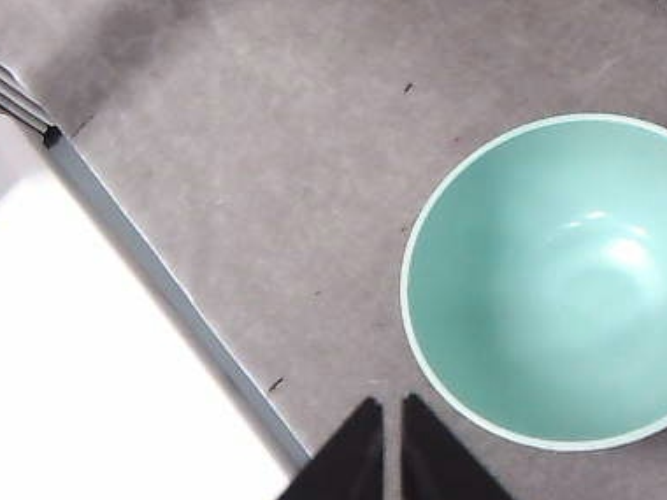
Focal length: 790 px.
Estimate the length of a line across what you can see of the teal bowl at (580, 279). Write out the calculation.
Real size ~ 12.0 cm
Edge pixels: (580, 114), (580, 450)
Size in pixels = 450 - 114 = 336 px
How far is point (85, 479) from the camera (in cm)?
37.7
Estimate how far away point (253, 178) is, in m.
0.411
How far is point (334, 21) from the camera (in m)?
0.432
